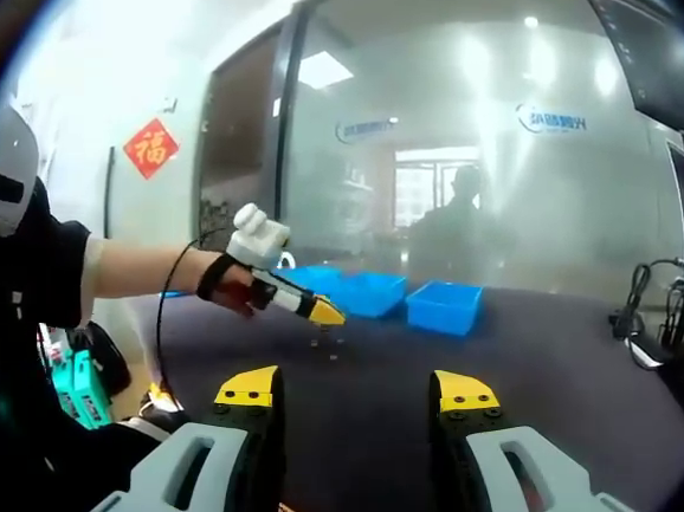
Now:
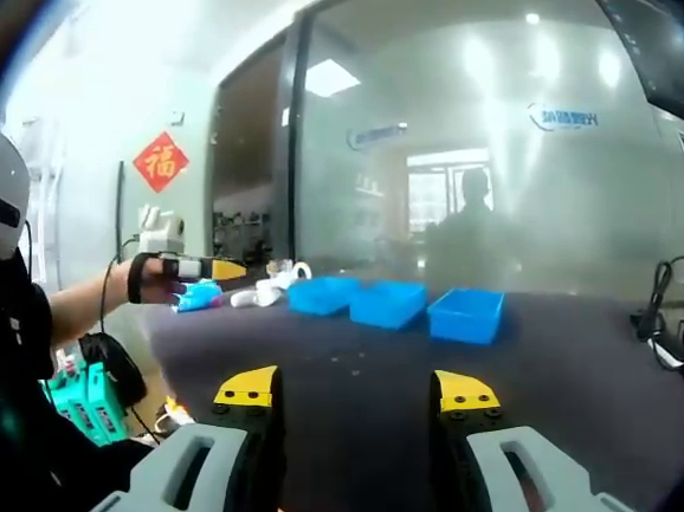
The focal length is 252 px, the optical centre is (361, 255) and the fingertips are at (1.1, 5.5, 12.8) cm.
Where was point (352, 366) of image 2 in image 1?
[329, 351]
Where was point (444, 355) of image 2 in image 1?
[421, 343]
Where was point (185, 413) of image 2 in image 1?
[169, 400]
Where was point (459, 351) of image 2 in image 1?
[436, 341]
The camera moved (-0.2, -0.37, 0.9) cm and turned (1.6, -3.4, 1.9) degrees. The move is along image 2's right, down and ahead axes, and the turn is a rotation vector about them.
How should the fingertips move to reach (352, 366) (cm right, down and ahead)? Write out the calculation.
In image 1: (329, 351)
Lens distortion: small
Corrected for the turn = (329, 351) rotated by (-1.6, 3.4, -1.9) degrees = (347, 359)
Disparity in y = 359 − 366 = -7 px, too small to triangulate
Estimated depth ≈ 31.8 cm
Right of the camera ≈ -1.4 cm
Down from the camera ≈ 15.0 cm
Offset = (right, down, depth) − fingertips = (-1.4, 15.0, 31.8) − (1.1, 5.5, 12.8) = (-2.5, 9.5, 19.0) cm
Between the fingers? no
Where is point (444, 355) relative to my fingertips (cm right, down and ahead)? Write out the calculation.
In image 1: (421, 343)
Lens distortion: small
Corrected for the turn = (421, 343) rotated by (-1.6, 3.4, -1.9) degrees = (441, 350)
Disparity in y = 350 − 355 = -5 px, too small to triangulate
Estimated depth ≈ 33.1 cm
Right of the camera ≈ 11.9 cm
Down from the camera ≈ 14.5 cm
Offset = (right, down, depth) − fingertips = (11.9, 14.5, 33.1) − (1.1, 5.5, 12.8) = (10.8, 9.0, 20.3) cm
Between the fingers? no
